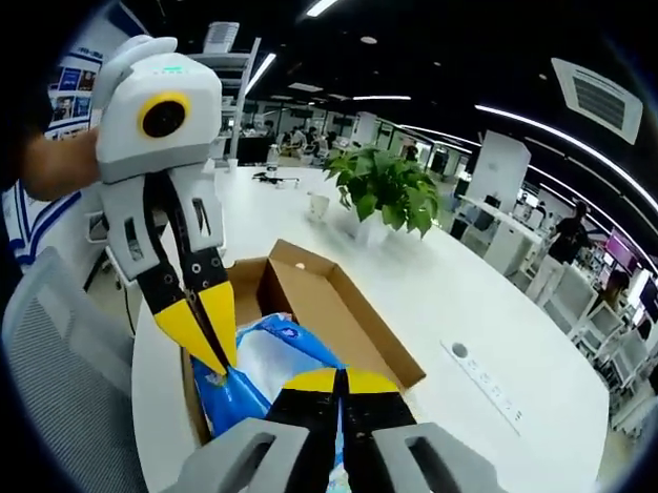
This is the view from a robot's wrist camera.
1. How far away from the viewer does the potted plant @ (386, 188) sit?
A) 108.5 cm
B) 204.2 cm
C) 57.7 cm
C)
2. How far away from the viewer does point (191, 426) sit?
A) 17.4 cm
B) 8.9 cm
A)
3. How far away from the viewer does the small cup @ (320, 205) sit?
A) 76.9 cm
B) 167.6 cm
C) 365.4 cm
A)
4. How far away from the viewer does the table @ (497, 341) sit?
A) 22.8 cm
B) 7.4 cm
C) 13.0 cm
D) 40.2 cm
D)
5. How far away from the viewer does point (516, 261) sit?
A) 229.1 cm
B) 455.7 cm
A)
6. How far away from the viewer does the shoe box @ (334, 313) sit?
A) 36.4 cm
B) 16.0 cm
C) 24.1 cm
A)
